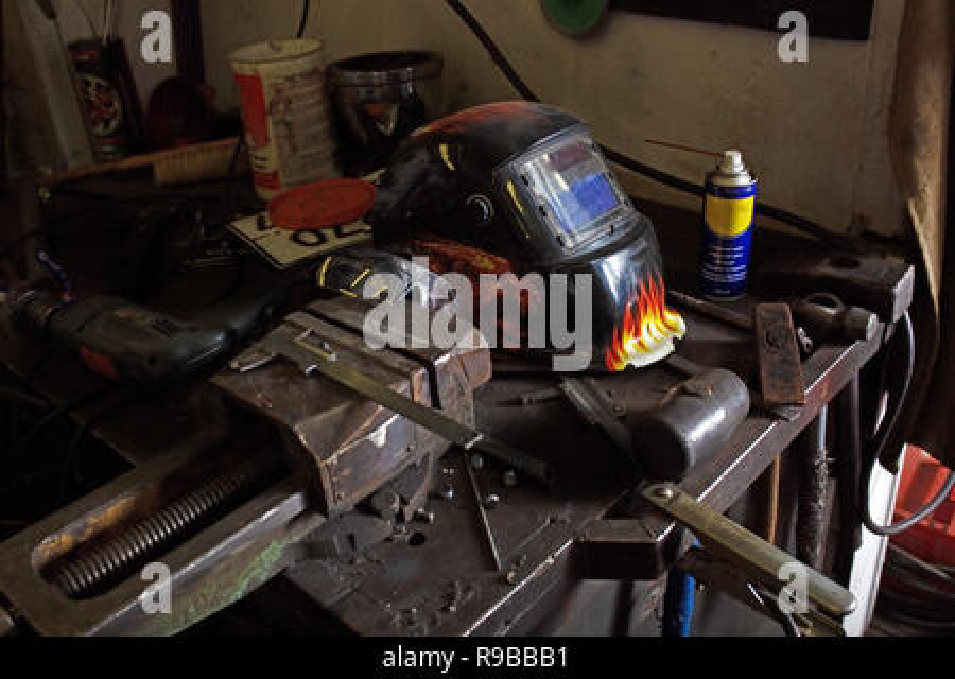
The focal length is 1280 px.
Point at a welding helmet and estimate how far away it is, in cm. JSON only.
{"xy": [529, 221], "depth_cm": 118.1}
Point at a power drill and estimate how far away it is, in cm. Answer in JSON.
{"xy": [126, 338], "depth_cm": 127.1}
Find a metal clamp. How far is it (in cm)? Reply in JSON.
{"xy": [758, 559], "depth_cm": 97.1}
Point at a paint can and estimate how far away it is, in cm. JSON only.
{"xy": [285, 113], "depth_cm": 158.4}
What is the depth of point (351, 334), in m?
1.085
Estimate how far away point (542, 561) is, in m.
1.014
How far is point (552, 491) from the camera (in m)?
1.081
